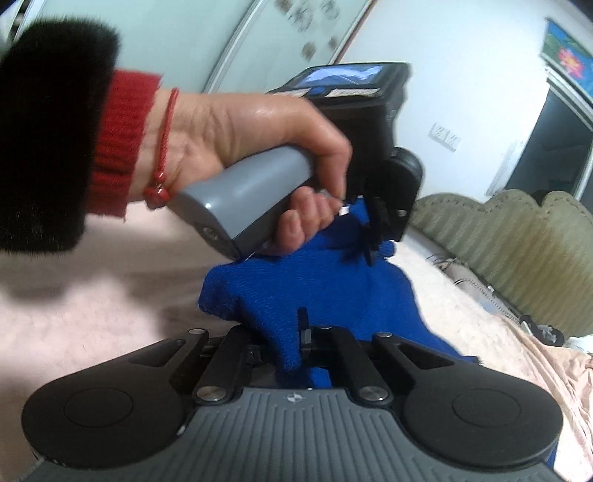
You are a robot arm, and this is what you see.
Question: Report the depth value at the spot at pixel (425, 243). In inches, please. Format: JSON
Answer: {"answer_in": 56.9}

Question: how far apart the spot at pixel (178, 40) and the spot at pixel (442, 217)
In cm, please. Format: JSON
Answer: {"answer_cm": 147.6}

